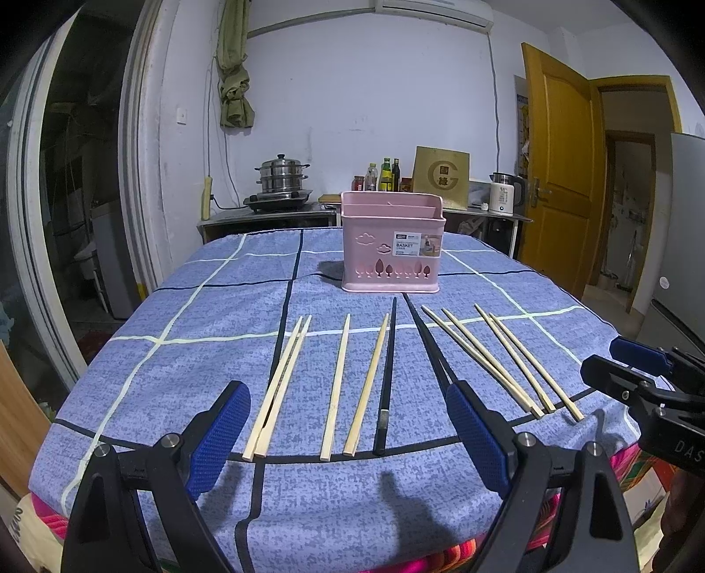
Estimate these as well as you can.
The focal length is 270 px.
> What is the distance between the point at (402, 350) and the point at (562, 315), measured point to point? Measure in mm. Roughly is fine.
283 millimeters.
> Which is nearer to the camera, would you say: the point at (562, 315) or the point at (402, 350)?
The point at (402, 350).
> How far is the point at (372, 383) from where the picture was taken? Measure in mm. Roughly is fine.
229 millimeters.
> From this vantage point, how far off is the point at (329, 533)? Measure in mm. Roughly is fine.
112 millimeters.
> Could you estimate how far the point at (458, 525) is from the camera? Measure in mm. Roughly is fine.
109 millimeters.
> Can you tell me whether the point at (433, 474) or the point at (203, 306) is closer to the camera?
The point at (433, 474).
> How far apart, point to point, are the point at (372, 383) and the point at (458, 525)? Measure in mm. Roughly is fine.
141 millimeters.
